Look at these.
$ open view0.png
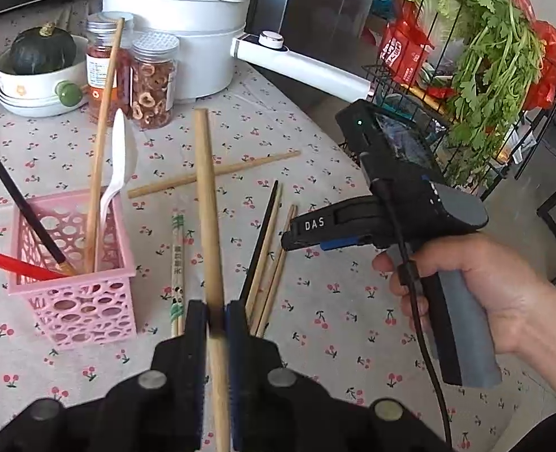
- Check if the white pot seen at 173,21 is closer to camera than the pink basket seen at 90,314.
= No
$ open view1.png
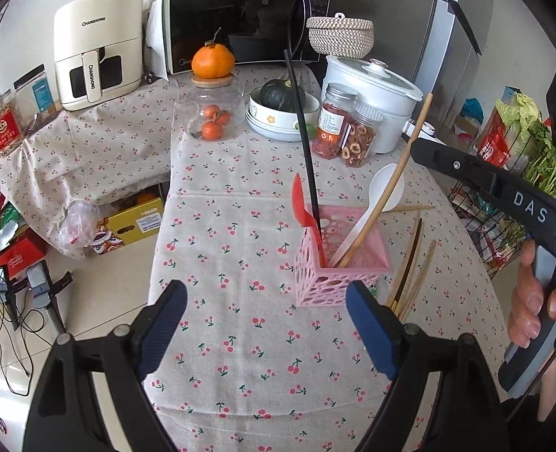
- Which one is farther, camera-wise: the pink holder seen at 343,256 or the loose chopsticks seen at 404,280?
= loose chopsticks
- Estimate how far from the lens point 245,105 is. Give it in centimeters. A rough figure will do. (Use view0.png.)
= 52
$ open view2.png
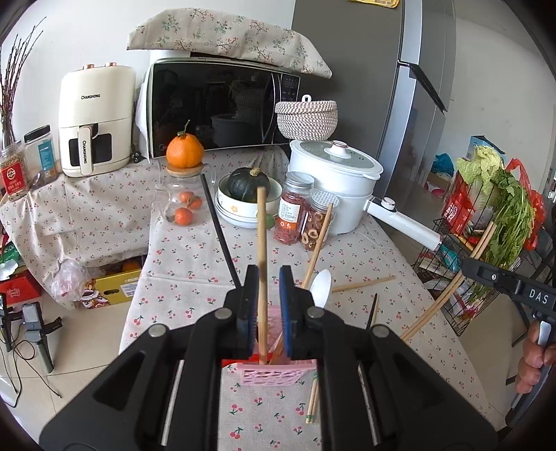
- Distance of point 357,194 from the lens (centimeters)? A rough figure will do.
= 43
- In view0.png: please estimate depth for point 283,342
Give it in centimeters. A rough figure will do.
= 28
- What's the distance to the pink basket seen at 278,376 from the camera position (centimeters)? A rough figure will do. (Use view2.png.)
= 18
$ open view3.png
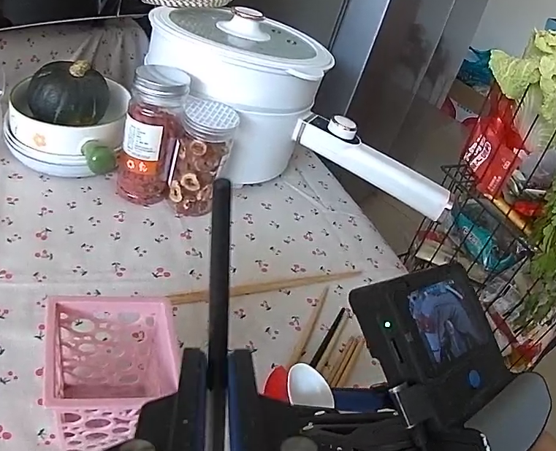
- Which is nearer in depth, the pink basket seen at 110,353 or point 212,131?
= pink basket seen at 110,353
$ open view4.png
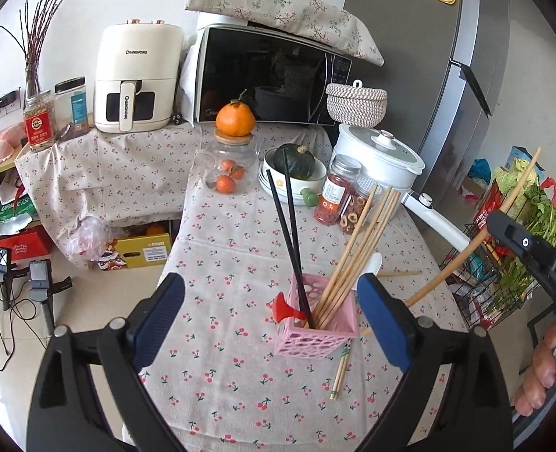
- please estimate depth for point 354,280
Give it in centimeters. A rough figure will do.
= 23
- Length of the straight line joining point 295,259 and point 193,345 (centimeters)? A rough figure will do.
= 17
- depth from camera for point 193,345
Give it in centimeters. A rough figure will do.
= 25
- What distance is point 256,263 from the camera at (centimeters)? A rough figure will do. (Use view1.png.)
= 28
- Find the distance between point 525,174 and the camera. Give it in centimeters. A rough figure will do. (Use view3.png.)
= 53
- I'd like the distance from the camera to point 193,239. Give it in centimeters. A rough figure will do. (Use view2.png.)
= 42
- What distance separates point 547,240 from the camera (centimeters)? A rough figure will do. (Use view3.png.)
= 41
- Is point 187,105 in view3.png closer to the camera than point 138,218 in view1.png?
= Yes
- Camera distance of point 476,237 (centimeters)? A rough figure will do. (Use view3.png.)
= 60
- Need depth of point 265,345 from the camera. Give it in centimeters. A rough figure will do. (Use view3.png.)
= 39
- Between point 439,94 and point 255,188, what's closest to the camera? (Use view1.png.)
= point 255,188
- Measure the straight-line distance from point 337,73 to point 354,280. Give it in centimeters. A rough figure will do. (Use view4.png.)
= 60
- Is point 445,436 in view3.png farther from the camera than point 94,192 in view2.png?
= No
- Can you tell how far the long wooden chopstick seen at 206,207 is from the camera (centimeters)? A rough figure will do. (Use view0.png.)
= 14
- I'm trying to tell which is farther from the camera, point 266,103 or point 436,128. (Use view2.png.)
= point 436,128
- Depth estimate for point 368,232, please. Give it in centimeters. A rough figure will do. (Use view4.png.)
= 23
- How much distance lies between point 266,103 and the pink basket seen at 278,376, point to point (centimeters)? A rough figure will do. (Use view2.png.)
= 64
